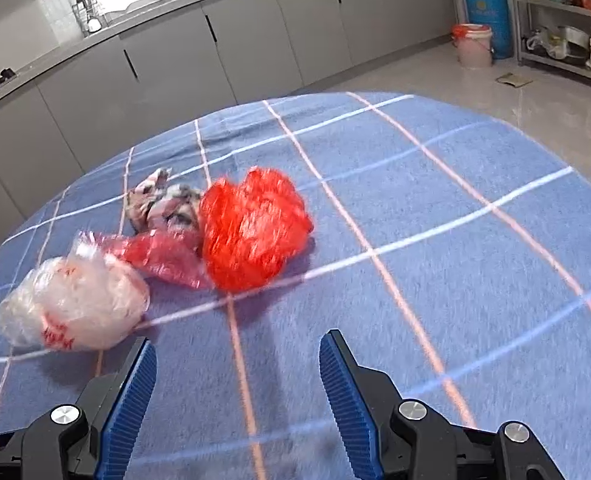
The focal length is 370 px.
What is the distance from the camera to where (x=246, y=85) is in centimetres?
186.1

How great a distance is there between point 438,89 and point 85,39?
1804 mm

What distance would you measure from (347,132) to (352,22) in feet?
6.890

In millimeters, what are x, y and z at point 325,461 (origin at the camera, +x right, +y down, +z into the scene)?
(16, 92, 139)

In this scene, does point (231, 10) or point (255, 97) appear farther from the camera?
point (255, 97)

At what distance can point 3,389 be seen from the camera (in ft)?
0.622

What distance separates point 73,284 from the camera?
0.176 metres

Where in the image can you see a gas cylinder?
(488, 10)

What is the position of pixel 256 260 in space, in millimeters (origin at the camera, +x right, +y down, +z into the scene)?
(-21, 11, 200)

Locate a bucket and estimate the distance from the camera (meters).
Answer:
(473, 47), 1.948 meters

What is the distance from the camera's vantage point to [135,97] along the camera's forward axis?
1561mm

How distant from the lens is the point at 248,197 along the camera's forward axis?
21.7 cm

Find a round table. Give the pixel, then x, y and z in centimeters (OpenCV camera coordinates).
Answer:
(452,274), at (8.9, 1.9, 19.9)

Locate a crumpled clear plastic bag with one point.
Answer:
(75,305)

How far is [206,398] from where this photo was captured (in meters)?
0.173

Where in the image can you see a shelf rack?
[573, 7]

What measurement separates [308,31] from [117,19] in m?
1.119

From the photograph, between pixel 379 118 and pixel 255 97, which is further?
pixel 255 97

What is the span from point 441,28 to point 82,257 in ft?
10.100

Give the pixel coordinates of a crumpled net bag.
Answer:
[251,229]

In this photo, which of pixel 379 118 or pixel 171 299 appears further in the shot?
pixel 379 118

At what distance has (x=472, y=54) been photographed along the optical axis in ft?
6.532

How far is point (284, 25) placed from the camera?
1802 millimetres
